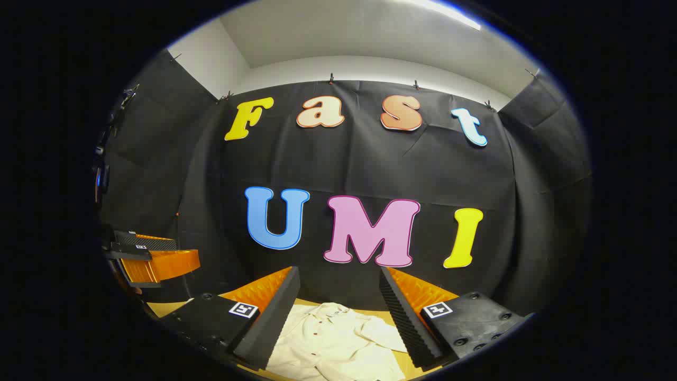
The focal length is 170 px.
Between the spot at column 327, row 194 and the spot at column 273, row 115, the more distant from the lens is the spot at column 273, row 115.
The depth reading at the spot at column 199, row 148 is 76.4 centimetres.
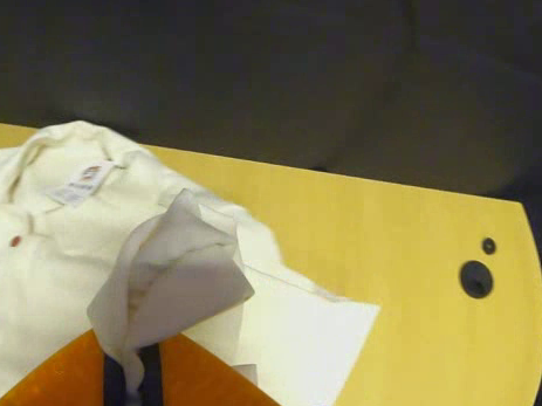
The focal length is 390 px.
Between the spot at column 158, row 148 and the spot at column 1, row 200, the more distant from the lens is the spot at column 158, row 148.
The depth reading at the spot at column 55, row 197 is 35.2 centimetres.
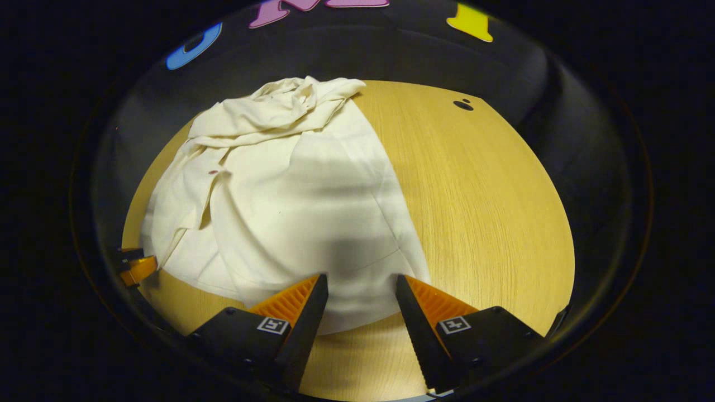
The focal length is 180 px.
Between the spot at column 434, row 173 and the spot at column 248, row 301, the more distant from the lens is the spot at column 434, row 173.
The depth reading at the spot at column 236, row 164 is 21.3 centimetres.
